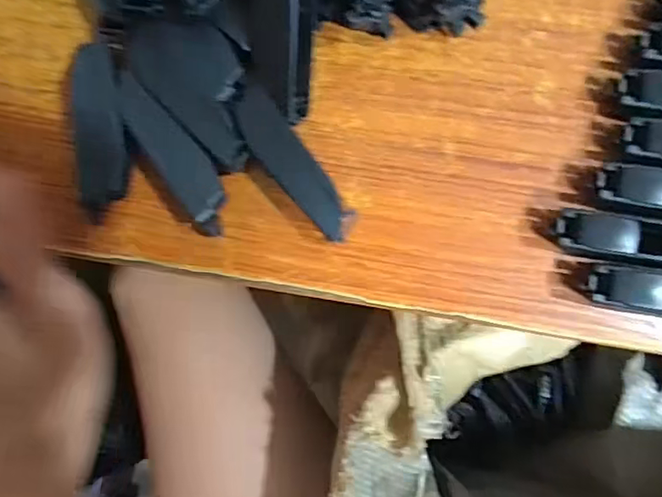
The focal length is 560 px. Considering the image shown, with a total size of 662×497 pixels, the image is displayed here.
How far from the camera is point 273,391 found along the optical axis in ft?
1.183

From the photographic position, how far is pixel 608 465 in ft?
1.602

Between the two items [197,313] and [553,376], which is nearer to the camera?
[197,313]

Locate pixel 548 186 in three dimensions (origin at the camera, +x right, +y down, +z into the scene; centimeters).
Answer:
(8.6, -2.5, 22.7)

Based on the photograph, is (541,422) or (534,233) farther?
(541,422)

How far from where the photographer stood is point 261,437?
0.345 meters

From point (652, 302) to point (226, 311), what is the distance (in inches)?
9.46

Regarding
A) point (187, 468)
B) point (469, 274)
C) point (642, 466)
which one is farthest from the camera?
point (642, 466)

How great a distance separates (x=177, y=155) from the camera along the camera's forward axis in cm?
21.1

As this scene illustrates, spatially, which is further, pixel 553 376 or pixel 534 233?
pixel 553 376

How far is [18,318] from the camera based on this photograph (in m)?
0.161

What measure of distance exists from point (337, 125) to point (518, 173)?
75mm

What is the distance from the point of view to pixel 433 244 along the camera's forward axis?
0.223m

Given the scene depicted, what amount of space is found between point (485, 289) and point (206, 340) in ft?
0.648

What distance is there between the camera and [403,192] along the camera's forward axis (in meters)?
0.226

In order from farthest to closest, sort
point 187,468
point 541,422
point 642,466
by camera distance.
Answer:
1. point 541,422
2. point 642,466
3. point 187,468

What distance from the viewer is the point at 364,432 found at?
285 mm

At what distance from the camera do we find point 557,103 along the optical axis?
0.226 meters

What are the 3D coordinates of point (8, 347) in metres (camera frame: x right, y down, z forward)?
(-0.097, 0.030, 0.164)

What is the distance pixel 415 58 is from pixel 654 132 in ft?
0.304

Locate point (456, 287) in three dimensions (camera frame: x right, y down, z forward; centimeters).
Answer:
(4.9, 1.5, 22.4)

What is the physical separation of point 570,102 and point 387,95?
0.072 m

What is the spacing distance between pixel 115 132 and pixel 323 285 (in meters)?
0.102
